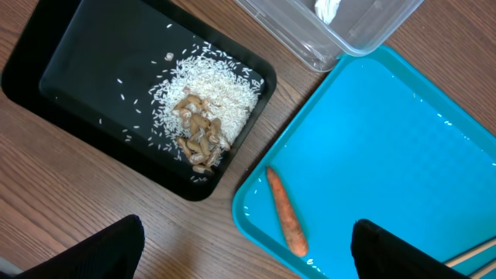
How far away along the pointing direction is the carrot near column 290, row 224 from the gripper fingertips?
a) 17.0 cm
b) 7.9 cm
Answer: a) 17.0 cm
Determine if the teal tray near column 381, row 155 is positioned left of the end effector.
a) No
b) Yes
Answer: a) No
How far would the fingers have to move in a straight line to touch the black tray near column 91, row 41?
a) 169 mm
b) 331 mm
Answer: b) 331 mm
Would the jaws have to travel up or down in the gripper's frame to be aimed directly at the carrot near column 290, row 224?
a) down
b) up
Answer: a) down
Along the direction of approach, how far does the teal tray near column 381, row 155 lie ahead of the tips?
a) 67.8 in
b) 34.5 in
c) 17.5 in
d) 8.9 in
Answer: d) 8.9 in
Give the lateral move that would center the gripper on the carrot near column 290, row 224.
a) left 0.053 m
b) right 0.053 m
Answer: b) right 0.053 m
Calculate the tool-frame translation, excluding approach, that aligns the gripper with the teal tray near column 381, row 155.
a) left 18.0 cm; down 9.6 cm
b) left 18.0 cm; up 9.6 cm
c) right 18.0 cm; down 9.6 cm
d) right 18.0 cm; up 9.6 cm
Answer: c) right 18.0 cm; down 9.6 cm
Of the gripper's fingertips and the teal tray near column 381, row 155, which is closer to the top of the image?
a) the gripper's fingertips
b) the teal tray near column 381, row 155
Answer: b) the teal tray near column 381, row 155
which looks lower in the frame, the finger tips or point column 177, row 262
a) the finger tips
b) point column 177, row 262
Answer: b) point column 177, row 262
